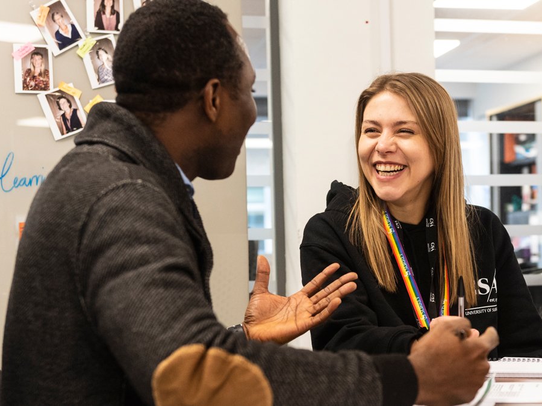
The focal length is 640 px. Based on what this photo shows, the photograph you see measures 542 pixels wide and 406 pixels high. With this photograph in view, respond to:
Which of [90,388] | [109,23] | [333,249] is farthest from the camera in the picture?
[109,23]

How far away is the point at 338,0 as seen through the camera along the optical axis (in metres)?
2.75

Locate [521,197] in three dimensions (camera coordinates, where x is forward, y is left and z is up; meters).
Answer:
(3.01, -1.19, 0.03)

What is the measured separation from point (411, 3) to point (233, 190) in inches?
45.9

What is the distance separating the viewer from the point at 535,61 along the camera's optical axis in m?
3.02

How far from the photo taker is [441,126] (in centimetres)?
197

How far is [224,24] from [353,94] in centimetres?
179

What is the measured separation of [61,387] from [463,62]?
2593 mm

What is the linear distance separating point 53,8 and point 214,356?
217 cm

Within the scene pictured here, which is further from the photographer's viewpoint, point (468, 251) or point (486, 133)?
point (486, 133)

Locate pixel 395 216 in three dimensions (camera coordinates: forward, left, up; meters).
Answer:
(2.01, -0.40, -0.04)

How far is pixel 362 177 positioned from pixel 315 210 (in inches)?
28.3

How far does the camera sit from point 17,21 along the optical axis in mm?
2499

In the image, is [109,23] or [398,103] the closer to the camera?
[398,103]

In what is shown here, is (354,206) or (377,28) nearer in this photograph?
(354,206)

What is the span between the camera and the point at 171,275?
2.47 ft

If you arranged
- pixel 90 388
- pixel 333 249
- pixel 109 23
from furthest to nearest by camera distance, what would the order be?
1. pixel 109 23
2. pixel 333 249
3. pixel 90 388

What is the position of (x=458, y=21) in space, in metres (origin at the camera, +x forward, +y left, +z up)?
(2.99, -0.88, 0.85)

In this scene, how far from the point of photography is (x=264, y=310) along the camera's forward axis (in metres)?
1.41

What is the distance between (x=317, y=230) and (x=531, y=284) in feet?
5.10

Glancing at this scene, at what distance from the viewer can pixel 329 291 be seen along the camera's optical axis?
4.51 ft

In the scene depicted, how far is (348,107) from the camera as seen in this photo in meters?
2.74

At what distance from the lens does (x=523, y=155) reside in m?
3.01
